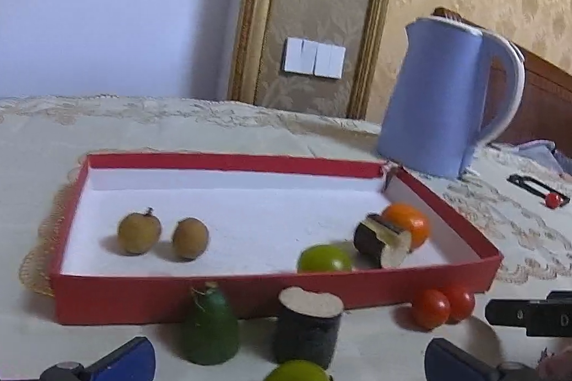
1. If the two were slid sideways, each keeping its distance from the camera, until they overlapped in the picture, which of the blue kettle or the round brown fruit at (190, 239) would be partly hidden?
The blue kettle
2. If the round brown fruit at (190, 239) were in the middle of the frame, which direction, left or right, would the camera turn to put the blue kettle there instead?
Right
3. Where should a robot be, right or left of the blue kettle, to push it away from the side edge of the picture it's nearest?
Right
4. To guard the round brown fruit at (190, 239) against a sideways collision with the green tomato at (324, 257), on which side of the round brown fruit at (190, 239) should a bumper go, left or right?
Right
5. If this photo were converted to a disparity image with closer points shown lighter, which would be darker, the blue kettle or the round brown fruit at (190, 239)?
The blue kettle
